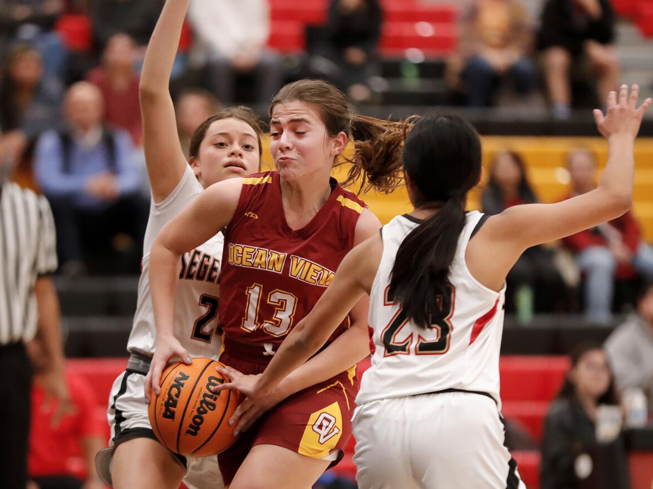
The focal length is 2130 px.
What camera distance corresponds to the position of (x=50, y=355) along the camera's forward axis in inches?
465

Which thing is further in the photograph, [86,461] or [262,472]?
[86,461]

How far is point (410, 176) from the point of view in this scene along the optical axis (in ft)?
21.3

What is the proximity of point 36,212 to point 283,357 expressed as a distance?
515cm

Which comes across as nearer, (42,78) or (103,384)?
(103,384)

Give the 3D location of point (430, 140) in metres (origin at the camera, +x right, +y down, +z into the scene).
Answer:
(0.31, -0.31, 6.36)

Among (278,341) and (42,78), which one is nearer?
(278,341)

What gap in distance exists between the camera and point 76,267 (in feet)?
56.3

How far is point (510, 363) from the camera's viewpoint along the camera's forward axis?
1598 cm

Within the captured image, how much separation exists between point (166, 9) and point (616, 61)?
15.9m

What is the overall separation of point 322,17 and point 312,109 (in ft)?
59.7

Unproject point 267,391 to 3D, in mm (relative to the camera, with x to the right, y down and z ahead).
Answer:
(-194, 483, 6996)

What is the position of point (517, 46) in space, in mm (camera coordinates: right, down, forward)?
(2024, -2101, 22529)

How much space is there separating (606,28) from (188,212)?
14.8 m

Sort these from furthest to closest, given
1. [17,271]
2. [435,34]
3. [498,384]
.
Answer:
[435,34] → [17,271] → [498,384]

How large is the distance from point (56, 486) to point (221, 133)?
5.40m

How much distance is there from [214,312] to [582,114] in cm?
1449

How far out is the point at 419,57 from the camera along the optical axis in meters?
24.5

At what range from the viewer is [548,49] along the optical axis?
2170 centimetres

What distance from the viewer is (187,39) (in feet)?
79.8

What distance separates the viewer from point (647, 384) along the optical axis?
1508cm

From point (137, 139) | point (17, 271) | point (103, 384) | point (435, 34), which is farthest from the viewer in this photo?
point (435, 34)

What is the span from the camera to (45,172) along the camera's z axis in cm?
1757
